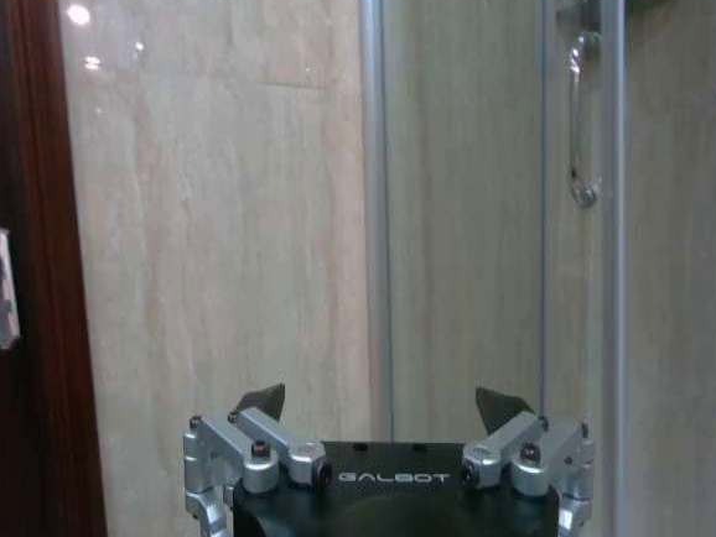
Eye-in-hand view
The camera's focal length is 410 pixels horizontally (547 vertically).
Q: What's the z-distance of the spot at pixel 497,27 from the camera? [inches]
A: 22 inches
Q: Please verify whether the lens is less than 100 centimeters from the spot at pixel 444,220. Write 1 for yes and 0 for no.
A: 1
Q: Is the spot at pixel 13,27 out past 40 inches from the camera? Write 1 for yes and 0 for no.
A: 0
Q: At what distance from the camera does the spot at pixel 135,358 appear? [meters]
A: 0.63 meters
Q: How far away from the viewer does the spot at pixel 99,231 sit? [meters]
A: 0.60 meters
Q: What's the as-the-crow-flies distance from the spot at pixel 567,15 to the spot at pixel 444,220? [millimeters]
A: 279 millimeters
